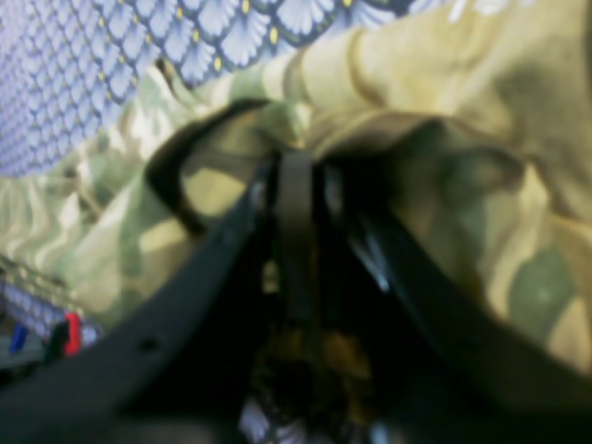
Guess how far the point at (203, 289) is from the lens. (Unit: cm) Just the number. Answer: 7.2
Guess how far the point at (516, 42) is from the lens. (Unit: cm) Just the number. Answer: 8.2
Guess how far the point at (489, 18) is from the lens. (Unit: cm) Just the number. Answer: 8.9
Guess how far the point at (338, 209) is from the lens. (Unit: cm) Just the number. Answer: 9.2
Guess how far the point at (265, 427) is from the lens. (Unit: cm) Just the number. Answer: 15.2
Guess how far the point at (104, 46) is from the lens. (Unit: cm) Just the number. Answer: 28.8
